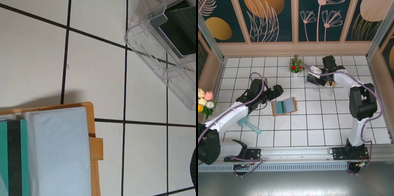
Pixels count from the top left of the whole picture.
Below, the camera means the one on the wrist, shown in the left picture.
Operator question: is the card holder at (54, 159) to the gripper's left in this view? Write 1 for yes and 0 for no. 1
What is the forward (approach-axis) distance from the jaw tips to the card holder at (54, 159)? 3.7 inches
